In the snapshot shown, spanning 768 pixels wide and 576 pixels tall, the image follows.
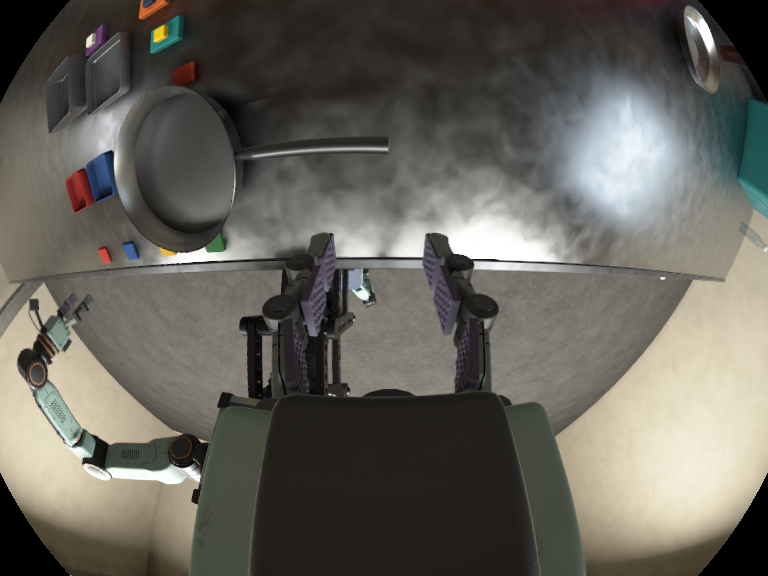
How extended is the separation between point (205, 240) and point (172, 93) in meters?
0.256

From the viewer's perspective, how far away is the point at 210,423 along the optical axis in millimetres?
3499

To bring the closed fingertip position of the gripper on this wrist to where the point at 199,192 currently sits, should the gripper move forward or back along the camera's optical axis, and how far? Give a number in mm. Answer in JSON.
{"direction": "forward", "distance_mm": 188}

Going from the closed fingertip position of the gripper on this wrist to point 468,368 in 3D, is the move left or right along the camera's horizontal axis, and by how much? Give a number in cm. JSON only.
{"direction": "right", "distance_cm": 2.9}

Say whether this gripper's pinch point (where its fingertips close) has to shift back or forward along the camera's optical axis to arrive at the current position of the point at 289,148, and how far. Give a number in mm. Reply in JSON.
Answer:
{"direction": "forward", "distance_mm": 112}

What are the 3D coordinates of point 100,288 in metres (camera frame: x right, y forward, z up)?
(-3.092, 1.558, -0.005)

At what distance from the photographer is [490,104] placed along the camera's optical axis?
294 mm

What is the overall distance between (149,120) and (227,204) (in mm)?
230

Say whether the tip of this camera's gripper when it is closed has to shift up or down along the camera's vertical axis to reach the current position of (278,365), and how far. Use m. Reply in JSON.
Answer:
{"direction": "down", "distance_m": 0.038}

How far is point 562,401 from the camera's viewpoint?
3181 millimetres

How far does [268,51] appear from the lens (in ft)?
0.760

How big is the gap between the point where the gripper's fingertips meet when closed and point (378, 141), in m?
0.176

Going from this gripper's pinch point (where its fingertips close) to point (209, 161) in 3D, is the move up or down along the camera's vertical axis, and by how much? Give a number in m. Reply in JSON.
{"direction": "up", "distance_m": 0.182}

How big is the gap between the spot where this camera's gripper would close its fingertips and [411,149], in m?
0.285

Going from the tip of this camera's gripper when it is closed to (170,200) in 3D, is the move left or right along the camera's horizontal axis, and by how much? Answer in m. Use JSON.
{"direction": "left", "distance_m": 0.378}

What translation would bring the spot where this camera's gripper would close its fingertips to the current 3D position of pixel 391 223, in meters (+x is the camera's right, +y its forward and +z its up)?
(0.015, 0.281, 0.095)

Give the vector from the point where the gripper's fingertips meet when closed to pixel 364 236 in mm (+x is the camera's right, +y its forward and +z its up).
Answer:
(-31, 295, 75)

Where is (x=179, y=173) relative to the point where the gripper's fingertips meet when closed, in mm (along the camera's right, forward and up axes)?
(-338, 162, 177)

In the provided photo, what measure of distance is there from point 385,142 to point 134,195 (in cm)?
46.8

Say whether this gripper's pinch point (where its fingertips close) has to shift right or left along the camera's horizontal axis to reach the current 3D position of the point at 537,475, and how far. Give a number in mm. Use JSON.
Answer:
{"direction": "right", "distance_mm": 33}
